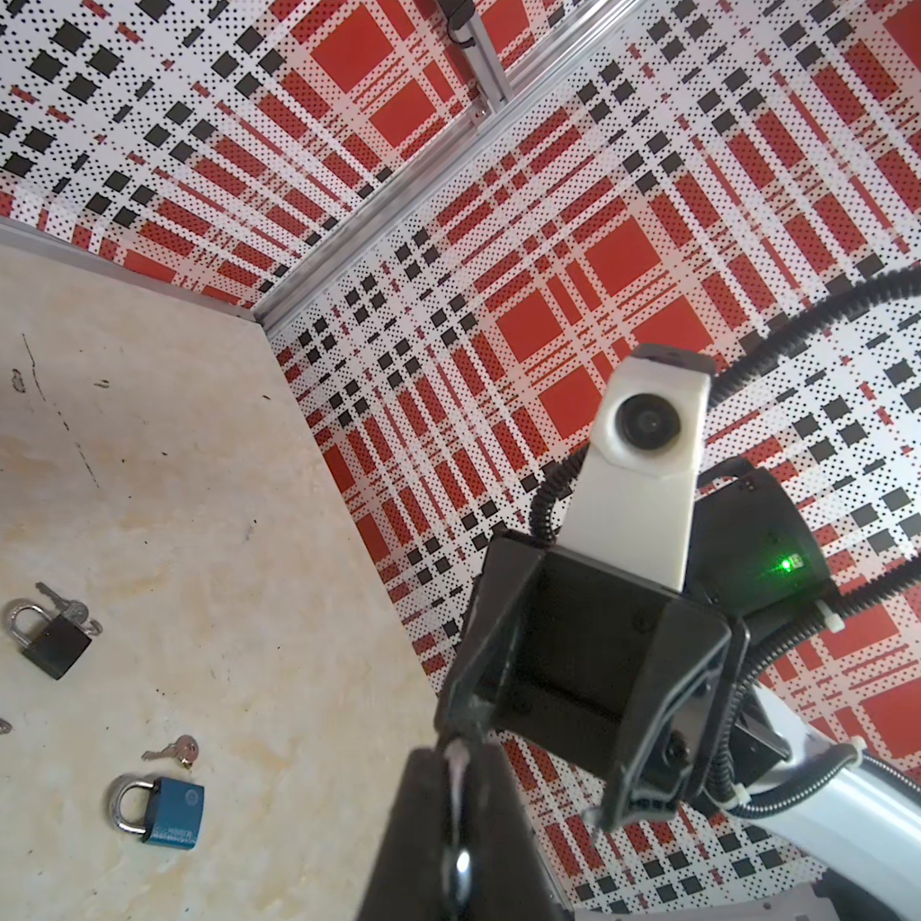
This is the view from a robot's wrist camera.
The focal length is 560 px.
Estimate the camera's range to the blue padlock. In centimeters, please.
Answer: About 37.4 cm.
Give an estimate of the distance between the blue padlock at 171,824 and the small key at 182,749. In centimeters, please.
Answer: About 5.3 cm.
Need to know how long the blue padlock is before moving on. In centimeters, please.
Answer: About 6.0 cm.
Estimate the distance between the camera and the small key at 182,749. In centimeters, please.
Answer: About 41.7 cm.
